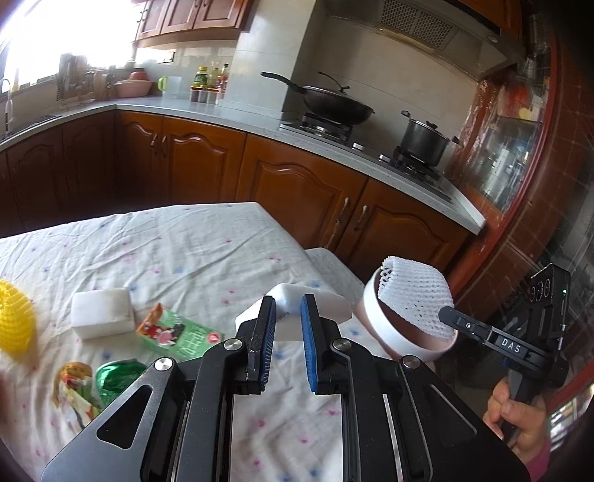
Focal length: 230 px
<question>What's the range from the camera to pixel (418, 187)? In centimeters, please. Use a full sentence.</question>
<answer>The estimated depth of pixel (418, 187) from the camera is 66.4 cm.</answer>
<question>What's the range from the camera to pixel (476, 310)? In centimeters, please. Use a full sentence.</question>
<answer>The estimated depth of pixel (476, 310) from the camera is 53.4 cm.</answer>
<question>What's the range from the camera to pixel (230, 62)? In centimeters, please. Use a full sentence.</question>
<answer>The estimated depth of pixel (230, 62) from the camera is 105.2 cm.</answer>
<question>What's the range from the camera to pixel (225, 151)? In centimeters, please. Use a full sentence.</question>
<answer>The estimated depth of pixel (225, 151) from the camera is 81.9 cm.</answer>
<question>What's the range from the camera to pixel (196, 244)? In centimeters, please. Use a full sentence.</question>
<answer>The estimated depth of pixel (196, 244) from the camera is 34.6 cm.</answer>
